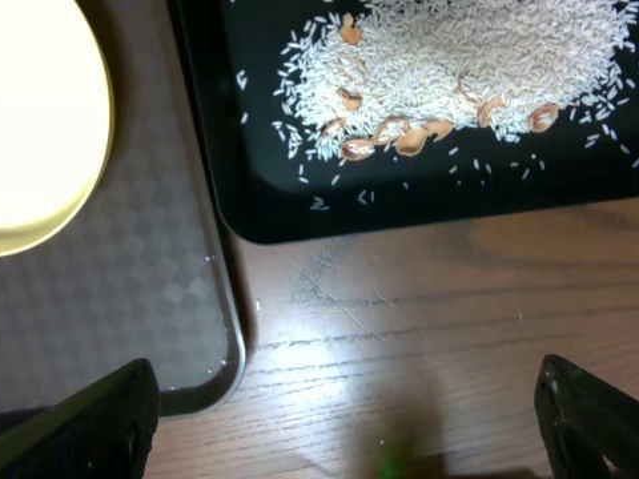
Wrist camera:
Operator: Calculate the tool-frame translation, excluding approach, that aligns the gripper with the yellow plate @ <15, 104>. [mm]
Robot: Move 198 millimeters left and 37 millimeters up.
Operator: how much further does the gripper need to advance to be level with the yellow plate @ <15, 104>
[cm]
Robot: Approximately 19.8 centimeters.
